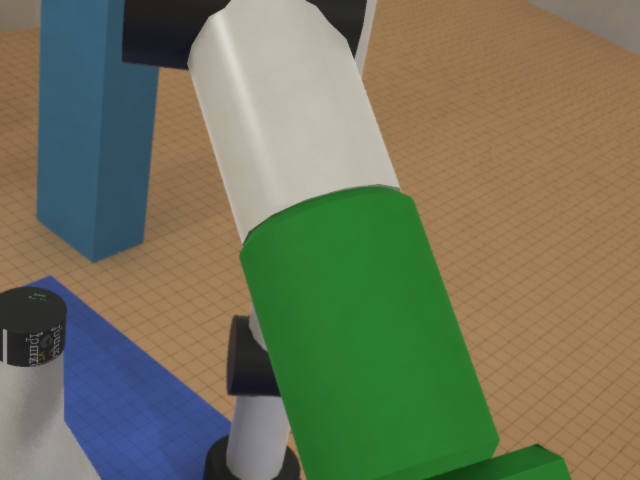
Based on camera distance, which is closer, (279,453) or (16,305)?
(16,305)

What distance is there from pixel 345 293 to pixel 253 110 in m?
0.05

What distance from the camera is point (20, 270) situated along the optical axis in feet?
6.41

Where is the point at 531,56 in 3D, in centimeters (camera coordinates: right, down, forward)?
(74.1, -64.3, 346.4)

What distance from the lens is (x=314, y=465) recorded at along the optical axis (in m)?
0.21

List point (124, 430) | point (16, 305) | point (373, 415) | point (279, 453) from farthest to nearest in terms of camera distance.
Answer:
1. point (124, 430)
2. point (279, 453)
3. point (16, 305)
4. point (373, 415)

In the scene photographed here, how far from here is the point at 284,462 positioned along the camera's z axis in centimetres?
71.1

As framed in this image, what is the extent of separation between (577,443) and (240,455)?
1266 millimetres

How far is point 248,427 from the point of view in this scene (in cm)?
66.5

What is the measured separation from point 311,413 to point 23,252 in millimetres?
1891

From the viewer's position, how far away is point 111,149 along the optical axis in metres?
1.89

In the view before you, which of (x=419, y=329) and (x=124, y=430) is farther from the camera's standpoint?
(x=124, y=430)

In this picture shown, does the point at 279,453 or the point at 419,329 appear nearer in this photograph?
the point at 419,329

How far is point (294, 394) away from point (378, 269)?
0.03m

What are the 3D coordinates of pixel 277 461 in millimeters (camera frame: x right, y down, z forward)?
(-30, 154, 689)

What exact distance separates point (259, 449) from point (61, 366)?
290mm

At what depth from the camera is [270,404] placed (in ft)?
2.13

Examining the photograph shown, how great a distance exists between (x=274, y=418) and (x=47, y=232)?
1.52m

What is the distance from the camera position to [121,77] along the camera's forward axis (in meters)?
1.82

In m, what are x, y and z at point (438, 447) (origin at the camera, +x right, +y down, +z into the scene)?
(0.024, 0.042, 0.201)

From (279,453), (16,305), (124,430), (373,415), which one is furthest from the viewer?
(124,430)

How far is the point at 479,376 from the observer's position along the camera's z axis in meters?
1.92

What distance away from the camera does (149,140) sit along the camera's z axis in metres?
1.96
